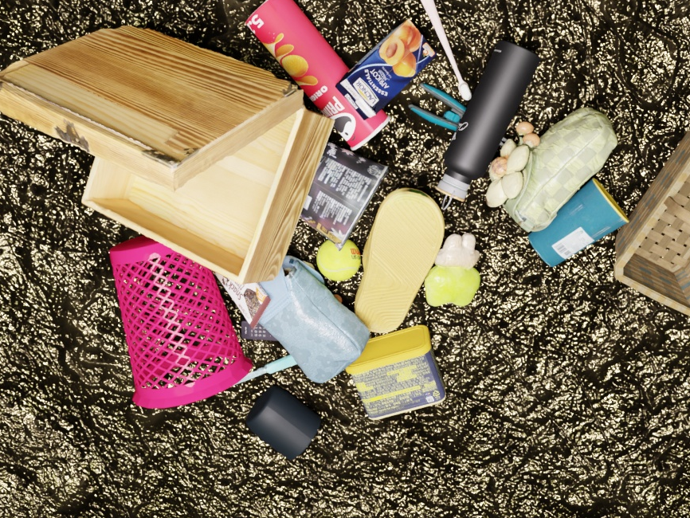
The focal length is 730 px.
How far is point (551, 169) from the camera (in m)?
0.921
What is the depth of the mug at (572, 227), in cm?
103.2
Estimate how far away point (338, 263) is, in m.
1.048
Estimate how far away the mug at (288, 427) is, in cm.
119.5
